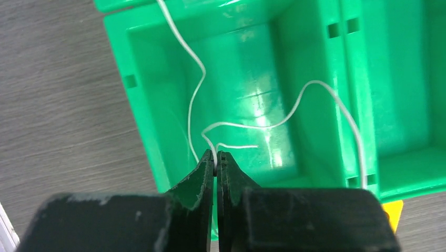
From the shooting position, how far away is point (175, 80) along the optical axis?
19.0cm

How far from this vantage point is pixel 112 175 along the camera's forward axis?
0.219 m

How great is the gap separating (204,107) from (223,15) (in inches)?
3.44

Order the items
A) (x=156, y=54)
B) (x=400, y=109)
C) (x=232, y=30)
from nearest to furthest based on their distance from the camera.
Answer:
1. (x=156, y=54)
2. (x=232, y=30)
3. (x=400, y=109)

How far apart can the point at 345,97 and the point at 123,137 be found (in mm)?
183

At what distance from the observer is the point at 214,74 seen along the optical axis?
0.195m

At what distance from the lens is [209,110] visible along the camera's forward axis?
203mm

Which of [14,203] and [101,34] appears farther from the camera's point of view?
[14,203]

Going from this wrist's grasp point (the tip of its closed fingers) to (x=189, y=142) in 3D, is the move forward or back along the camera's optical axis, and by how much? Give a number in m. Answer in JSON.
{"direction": "forward", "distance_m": 0.054}

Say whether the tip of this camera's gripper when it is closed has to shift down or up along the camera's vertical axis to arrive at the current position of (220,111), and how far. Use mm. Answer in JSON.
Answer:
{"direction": "up", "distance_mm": 32}

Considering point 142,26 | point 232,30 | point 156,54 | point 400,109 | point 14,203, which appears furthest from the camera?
point 14,203

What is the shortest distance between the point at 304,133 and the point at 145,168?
5.86 inches

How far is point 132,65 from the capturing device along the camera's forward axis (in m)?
0.120

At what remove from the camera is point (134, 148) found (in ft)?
0.697

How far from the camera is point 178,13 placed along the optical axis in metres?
0.113

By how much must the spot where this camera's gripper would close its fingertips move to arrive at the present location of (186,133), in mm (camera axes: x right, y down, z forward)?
(-29, -12, 51)

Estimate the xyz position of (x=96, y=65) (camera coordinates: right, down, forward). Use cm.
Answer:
(-11.0, -5.3, 19.6)

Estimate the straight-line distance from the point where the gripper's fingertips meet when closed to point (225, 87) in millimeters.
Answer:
72

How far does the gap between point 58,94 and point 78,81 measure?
0.023 metres

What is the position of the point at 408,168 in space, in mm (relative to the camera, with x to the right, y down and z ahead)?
(157, 36, 191)

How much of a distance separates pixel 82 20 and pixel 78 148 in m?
0.113

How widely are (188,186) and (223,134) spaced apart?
0.408ft

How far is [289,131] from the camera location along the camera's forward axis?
20.7 cm

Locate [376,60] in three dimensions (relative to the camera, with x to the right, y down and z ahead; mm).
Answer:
(131, -57, 193)

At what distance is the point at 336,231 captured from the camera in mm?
31

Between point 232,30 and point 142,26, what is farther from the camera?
point 232,30
